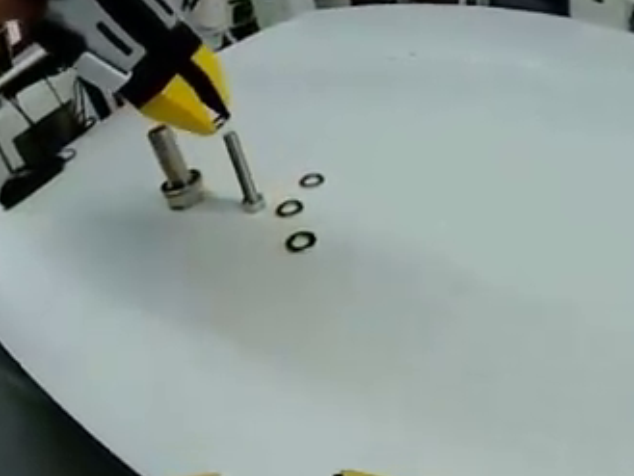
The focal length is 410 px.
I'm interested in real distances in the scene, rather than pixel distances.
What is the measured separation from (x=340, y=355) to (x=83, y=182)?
1.339 ft

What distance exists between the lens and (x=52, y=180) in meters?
0.48

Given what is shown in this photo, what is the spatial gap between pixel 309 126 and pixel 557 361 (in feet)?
1.03

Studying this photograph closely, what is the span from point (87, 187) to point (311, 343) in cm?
36.1

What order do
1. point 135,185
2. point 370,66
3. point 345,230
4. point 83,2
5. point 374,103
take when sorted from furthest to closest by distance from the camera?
point 370,66, point 374,103, point 135,185, point 345,230, point 83,2

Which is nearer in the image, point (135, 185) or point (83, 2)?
point (83, 2)

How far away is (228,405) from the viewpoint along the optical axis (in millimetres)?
173

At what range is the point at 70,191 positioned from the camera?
1.396 feet

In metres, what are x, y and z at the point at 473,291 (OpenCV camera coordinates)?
(0.082, 0.026, 0.201)

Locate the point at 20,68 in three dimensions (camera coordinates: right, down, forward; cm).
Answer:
(-48.1, -31.6, 51.2)

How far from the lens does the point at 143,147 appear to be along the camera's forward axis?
0.47 metres

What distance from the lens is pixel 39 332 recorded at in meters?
0.24

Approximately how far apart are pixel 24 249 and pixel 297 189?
0.967 ft

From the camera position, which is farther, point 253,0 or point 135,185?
point 253,0

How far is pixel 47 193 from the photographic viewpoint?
447 millimetres

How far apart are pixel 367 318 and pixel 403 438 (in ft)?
0.22

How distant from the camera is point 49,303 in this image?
26.2 centimetres

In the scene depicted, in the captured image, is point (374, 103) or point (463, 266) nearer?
point (463, 266)

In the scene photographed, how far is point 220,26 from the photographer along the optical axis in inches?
87.64

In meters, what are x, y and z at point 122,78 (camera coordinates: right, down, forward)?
(-0.100, -0.090, 0.189)

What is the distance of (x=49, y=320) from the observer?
245 millimetres

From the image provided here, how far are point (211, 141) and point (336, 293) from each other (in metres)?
0.28

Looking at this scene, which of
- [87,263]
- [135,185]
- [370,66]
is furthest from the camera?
[370,66]
